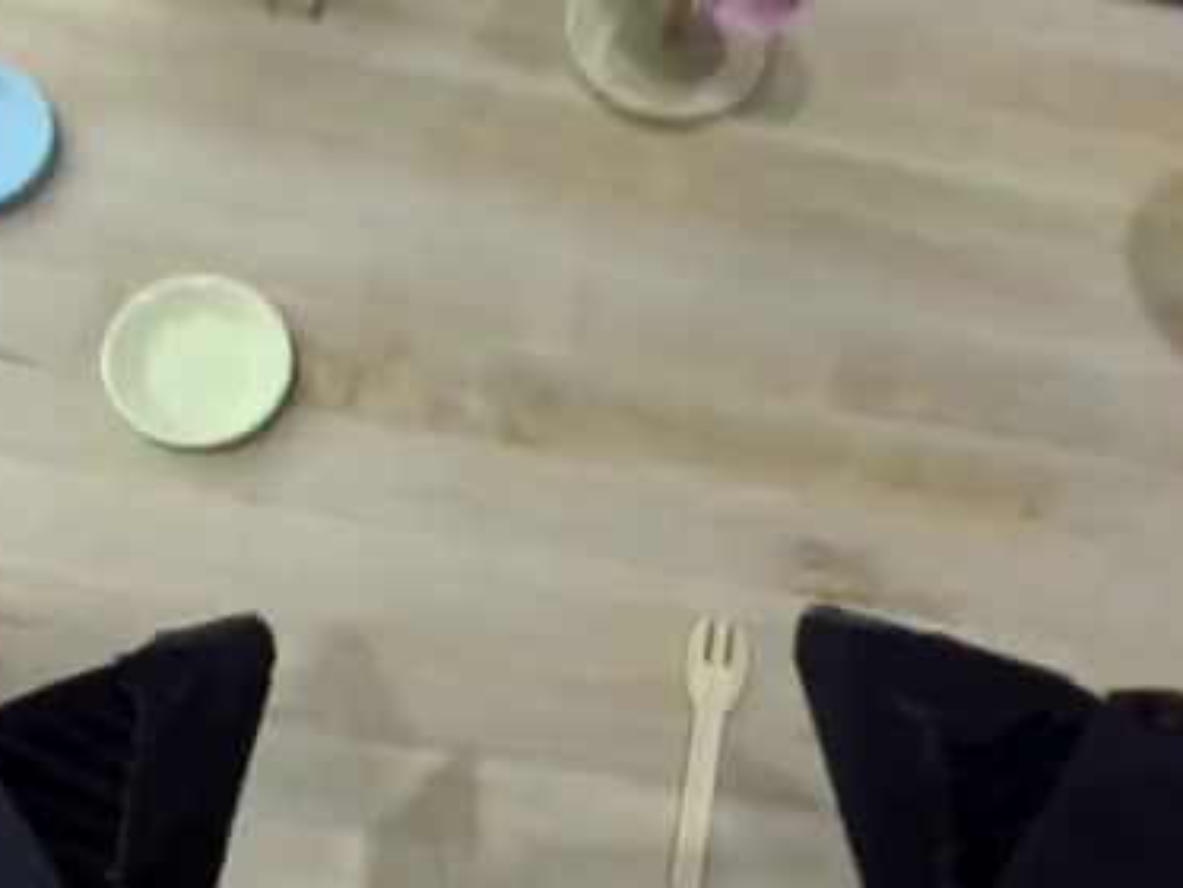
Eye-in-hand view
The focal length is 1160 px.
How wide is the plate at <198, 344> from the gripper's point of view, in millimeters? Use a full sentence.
The width of the plate at <198, 344> is 79 millimetres.
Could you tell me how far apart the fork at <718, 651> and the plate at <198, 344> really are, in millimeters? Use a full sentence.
As the crow flies, the fork at <718, 651> to the plate at <198, 344> is 259 millimetres.
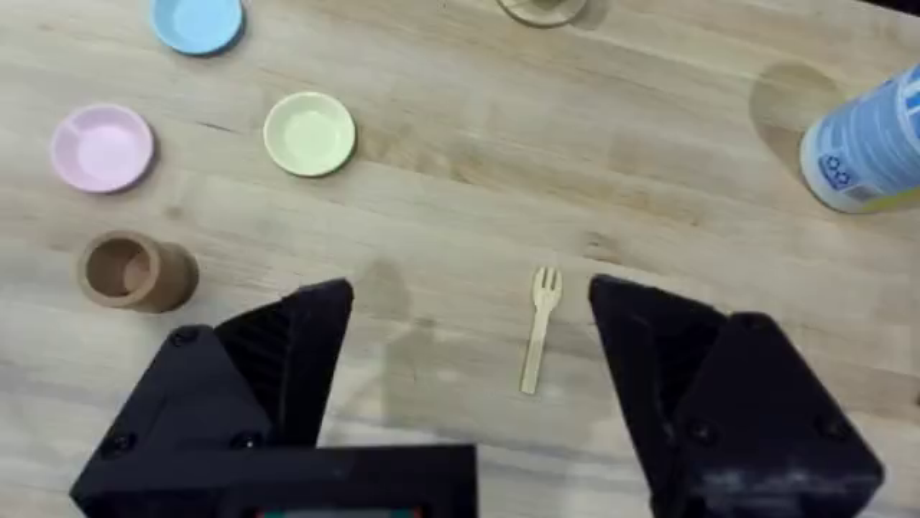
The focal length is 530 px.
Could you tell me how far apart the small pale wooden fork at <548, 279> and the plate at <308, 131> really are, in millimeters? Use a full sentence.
As the crow flies, the small pale wooden fork at <548, 279> to the plate at <308, 131> is 256 millimetres.
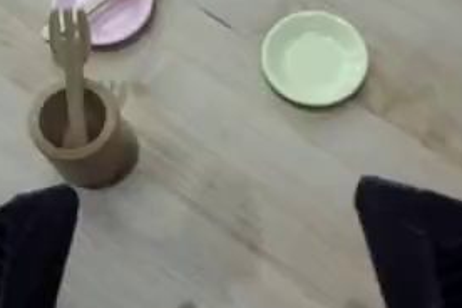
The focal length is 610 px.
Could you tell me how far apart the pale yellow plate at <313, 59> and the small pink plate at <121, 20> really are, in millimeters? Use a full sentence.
As the crow flies, the pale yellow plate at <313, 59> to the small pink plate at <121, 20> is 152 millimetres.
